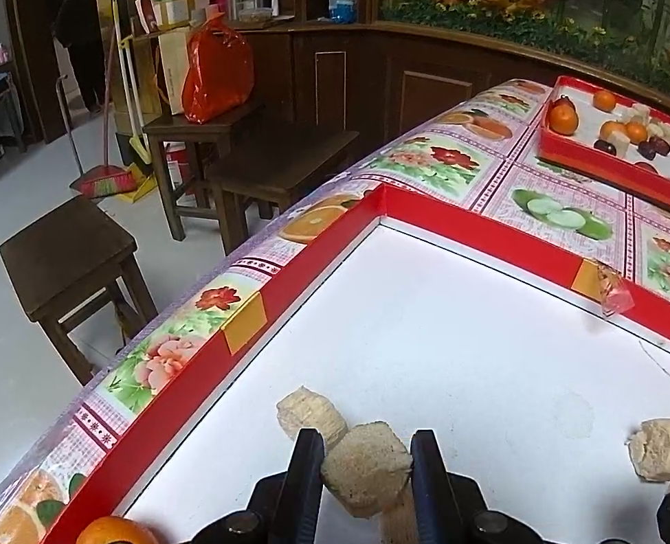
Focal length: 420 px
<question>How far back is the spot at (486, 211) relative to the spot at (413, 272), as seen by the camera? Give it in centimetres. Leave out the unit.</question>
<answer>5.4</answer>
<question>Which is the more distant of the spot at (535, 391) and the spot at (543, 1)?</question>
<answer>spot at (543, 1)</answer>
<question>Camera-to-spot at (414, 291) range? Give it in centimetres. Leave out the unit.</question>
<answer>19.0</answer>
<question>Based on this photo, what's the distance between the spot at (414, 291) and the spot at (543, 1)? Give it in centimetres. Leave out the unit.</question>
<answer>107.7</answer>
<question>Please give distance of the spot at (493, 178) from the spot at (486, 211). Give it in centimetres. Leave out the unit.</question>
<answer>4.9</answer>
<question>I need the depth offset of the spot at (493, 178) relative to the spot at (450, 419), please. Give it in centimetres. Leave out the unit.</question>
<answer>14.7</answer>
